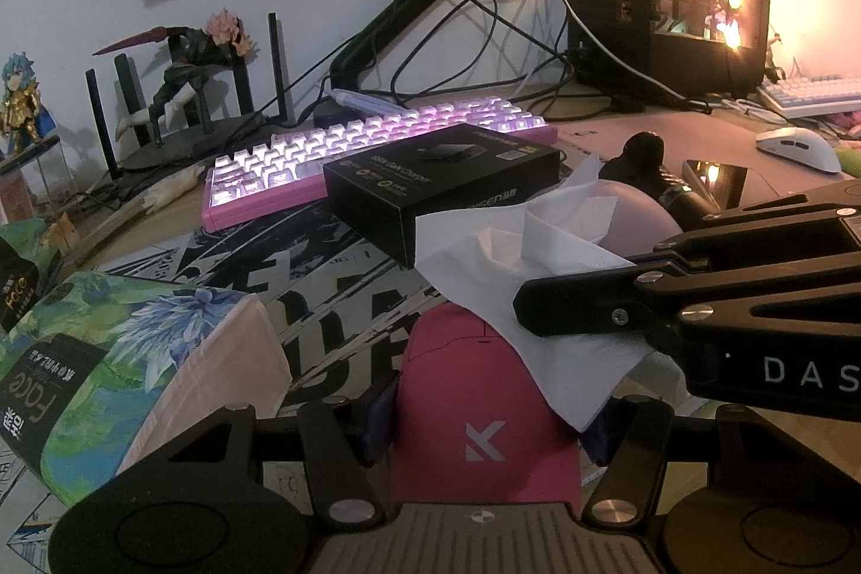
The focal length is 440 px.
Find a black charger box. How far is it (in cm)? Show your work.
Pixel: (452, 167)
Endpoints: (345, 223), (553, 147)
Span in the image = √((553 - 345)² + (223 - 147)²) = 221 px
Physical span ≈ 14.8 cm
Distance from the camera = focal length · physical span / span in the image = 440 · 14.8 / 221 = 29.5 cm
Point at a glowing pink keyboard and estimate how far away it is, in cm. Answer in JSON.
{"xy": [278, 175], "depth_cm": 31.1}
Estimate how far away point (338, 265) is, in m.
0.25
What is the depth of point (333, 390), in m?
0.17
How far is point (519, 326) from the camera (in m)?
0.14
